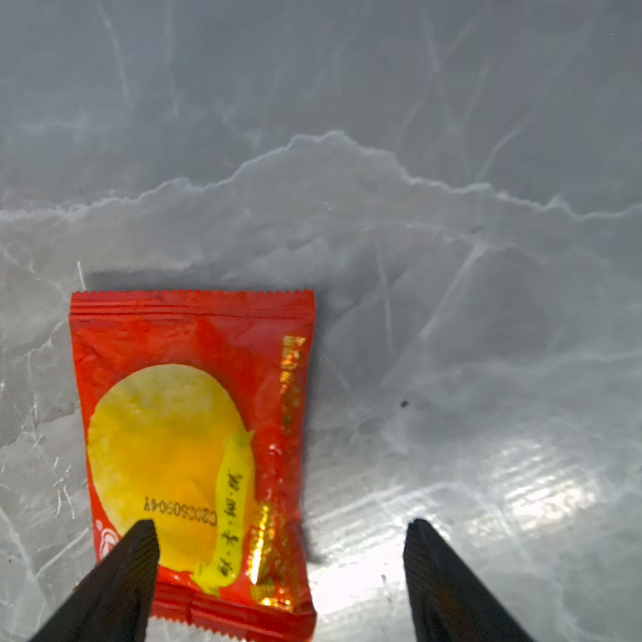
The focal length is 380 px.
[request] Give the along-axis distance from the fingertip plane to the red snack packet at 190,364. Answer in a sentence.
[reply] In the gripper's forward direction, the gap from the tips to the red snack packet at 190,364 measures 3.7 centimeters.
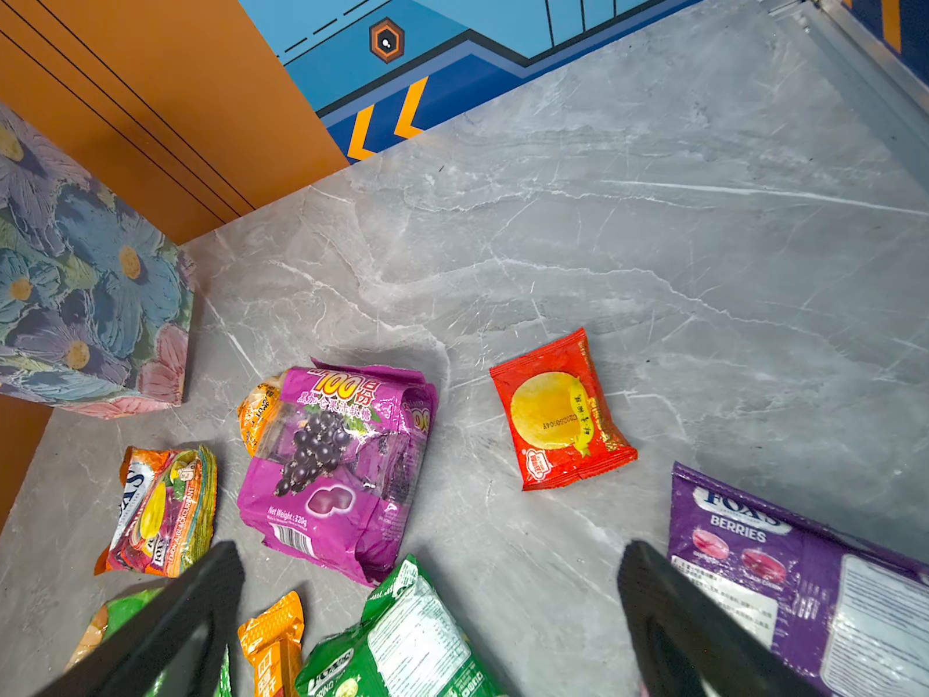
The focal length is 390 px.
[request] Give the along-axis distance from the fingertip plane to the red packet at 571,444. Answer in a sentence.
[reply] In the gripper's forward direction, the gap from the tips to the red packet at 571,444 measures 16.5 centimeters.
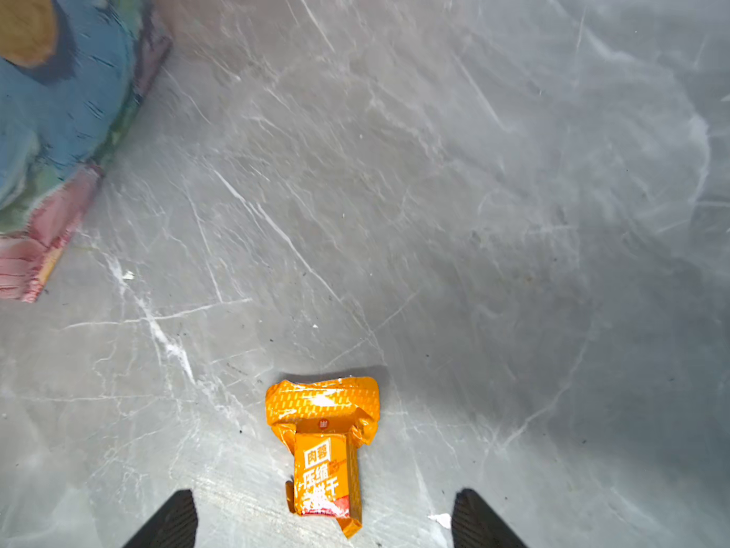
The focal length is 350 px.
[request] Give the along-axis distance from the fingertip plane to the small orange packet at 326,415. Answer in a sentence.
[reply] In the gripper's forward direction, the gap from the tips to the small orange packet at 326,415 measures 9.6 centimeters.
